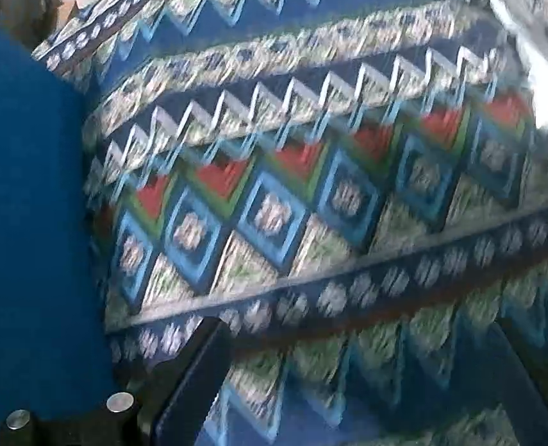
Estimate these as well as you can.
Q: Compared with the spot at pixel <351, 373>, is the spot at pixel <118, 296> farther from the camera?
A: Yes.
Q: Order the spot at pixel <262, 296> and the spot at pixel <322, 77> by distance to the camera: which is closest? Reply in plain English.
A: The spot at pixel <262, 296> is closer to the camera.
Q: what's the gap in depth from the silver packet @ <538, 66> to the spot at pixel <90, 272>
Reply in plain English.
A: Roughly 1.8in farther from the camera.
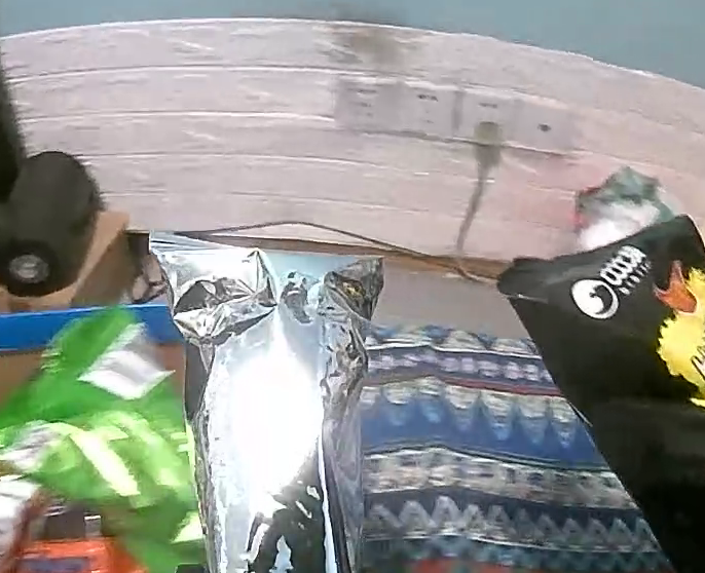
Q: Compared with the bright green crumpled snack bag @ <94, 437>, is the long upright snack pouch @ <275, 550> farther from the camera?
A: No.
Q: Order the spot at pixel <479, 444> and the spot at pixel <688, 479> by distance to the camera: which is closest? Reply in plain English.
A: The spot at pixel <688, 479> is closer to the camera.
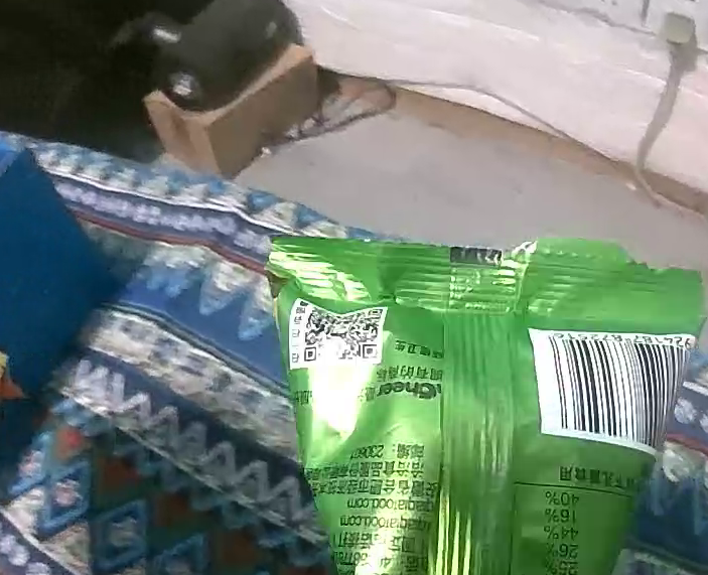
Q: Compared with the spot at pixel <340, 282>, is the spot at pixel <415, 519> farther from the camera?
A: No.
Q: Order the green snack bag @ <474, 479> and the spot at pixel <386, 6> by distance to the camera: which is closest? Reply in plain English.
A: The green snack bag @ <474, 479> is closer to the camera.
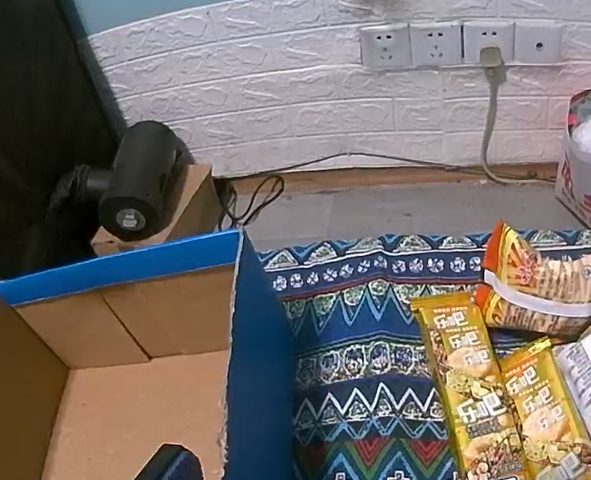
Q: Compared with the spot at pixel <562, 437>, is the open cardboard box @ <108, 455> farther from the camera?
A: Yes.
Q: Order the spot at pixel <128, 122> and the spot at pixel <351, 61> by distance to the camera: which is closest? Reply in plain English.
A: The spot at pixel <351, 61> is closer to the camera.
